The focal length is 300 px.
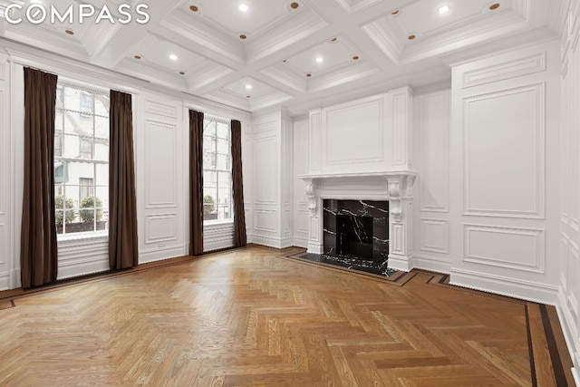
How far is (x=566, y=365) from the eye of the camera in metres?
2.05

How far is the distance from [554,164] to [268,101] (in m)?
4.57

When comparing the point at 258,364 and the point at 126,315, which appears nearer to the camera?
the point at 258,364

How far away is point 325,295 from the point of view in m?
3.40

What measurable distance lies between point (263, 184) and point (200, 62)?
281 cm

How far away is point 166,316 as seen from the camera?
2.82 meters

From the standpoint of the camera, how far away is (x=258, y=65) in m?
4.17

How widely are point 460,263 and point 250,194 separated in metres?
4.28

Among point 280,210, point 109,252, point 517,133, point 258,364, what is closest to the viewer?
point 258,364

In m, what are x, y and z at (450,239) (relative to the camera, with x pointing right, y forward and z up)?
(2.28, 4.20, -0.66)

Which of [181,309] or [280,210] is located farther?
[280,210]

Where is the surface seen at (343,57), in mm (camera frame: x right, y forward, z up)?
(774, 4312, 1984)

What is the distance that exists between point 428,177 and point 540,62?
1.86m

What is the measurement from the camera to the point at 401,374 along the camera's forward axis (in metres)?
1.94

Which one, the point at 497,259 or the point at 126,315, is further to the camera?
the point at 497,259

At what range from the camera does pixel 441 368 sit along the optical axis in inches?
79.2

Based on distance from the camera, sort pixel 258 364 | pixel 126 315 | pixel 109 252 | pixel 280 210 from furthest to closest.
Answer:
1. pixel 280 210
2. pixel 109 252
3. pixel 126 315
4. pixel 258 364

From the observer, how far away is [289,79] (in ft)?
16.3

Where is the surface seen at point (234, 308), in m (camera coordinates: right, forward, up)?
(-0.57, 3.03, -1.18)

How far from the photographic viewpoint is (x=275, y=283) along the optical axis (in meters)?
3.86

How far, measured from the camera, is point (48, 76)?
3836mm

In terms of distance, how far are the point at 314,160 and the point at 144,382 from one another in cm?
452

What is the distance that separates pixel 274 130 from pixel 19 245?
4.44 m
